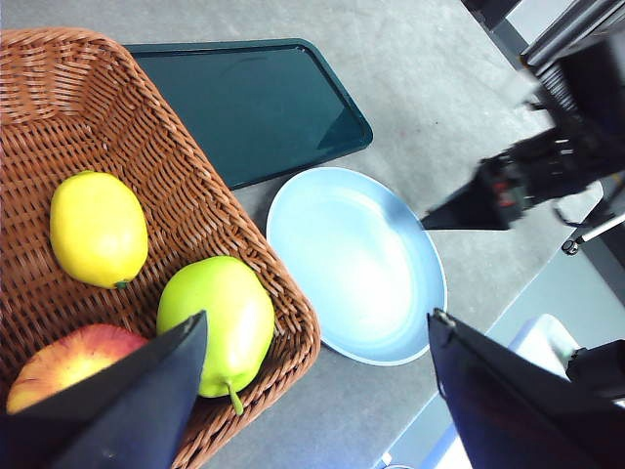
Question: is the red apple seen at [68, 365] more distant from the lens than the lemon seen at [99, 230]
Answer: nope

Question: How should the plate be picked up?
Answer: Grip its rim, keep it level

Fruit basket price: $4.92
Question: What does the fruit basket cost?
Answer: The fruit basket costs $4.92.

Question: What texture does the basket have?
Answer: The basket has a woven, wicker-like texture.

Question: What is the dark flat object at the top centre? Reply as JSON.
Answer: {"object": "tray"}

